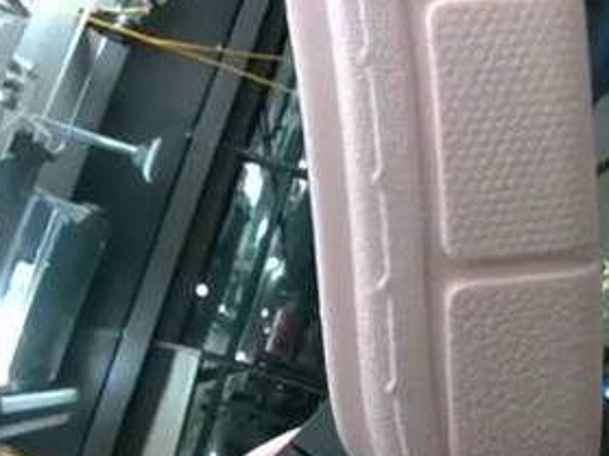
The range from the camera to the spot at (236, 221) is 496.4 cm.
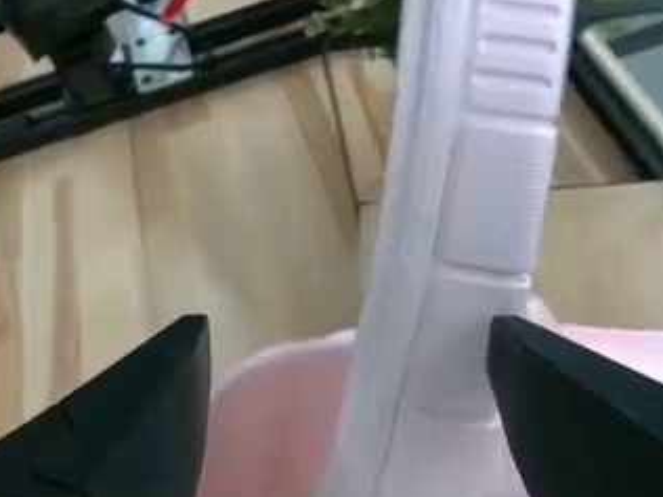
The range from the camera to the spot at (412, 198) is 10.2 cm.
